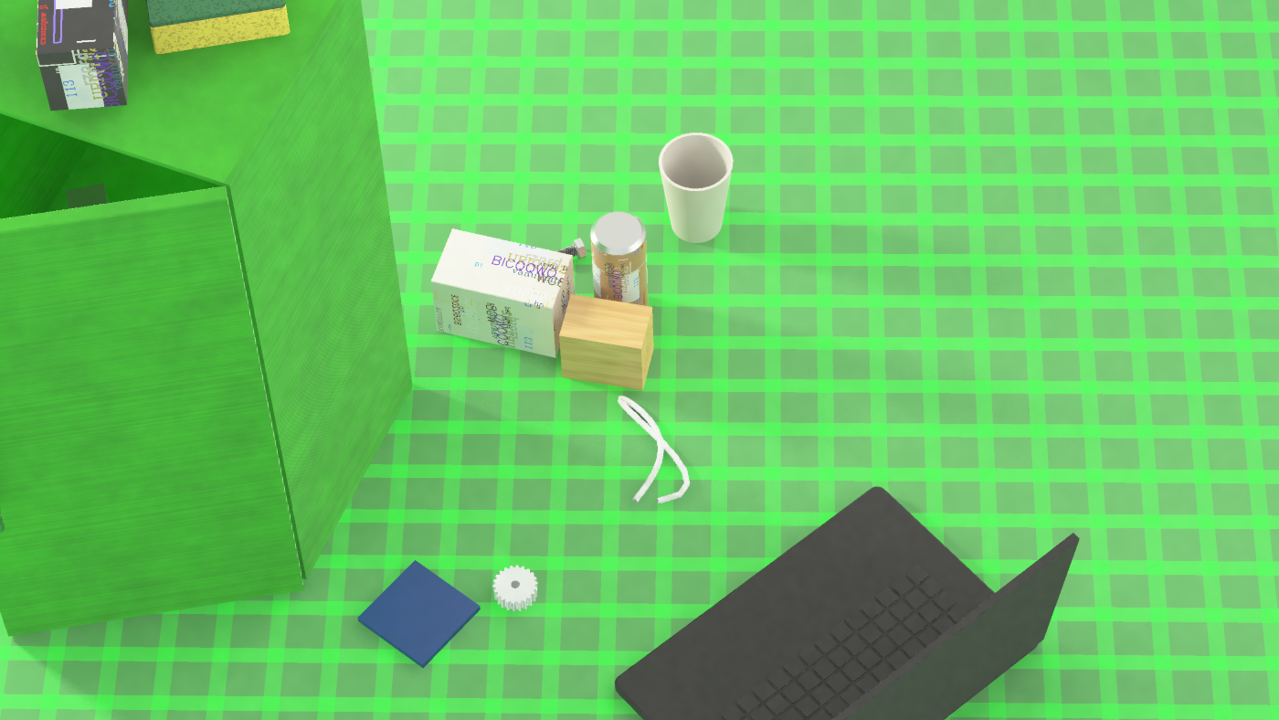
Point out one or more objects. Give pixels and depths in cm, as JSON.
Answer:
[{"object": "box", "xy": [502, 292], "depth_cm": 327.7}, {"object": "block", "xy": [607, 342], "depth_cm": 325.7}]

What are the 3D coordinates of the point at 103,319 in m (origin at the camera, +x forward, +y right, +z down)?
(2.794, -0.441, -0.033)

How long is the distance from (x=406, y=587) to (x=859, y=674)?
0.431 metres

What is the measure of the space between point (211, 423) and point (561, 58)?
2.539 ft

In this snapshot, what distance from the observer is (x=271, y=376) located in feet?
9.618

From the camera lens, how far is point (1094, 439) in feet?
10.715

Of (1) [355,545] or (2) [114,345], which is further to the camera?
(1) [355,545]

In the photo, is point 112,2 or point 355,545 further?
point 355,545

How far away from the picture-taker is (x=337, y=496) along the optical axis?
3204 mm

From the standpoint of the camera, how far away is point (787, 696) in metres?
3.096

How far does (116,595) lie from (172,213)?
562 millimetres

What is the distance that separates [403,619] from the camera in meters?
3.159

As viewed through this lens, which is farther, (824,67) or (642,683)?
(824,67)

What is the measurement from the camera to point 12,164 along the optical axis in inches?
116.96

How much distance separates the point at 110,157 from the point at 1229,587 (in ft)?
3.635

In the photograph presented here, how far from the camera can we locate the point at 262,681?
10.275ft

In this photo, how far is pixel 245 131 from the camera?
8.968 feet

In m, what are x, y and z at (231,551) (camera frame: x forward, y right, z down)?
(3.109, -0.373, 0.175)
